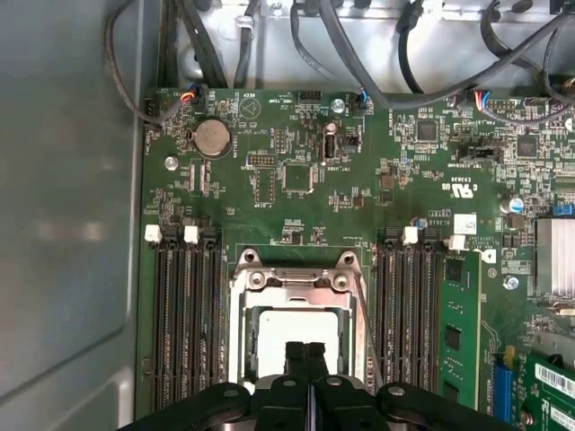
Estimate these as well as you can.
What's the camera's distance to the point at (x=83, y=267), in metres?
That's 0.150 m.
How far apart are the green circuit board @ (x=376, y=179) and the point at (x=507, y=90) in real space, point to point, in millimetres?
I get 102 mm.
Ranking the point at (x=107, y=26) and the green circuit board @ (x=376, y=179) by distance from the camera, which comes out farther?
The green circuit board @ (x=376, y=179), it's more distant.
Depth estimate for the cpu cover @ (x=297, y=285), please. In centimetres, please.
Depth: 19.5 cm.
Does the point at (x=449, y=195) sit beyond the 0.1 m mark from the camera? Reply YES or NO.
YES
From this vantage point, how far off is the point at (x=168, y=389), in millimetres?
198 mm, roughly.
